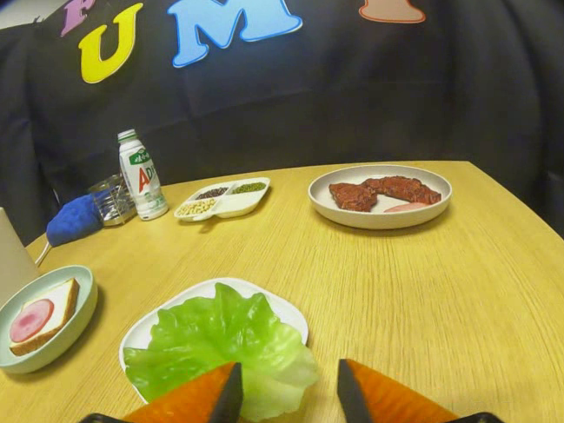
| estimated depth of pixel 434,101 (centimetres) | 54.3 |
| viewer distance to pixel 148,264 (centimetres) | 39.3 |
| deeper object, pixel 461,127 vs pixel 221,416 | pixel 461,127 |
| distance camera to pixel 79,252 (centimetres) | 52.3 |
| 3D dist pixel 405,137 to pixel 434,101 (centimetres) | 13.1 |
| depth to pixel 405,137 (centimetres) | 60.2 |
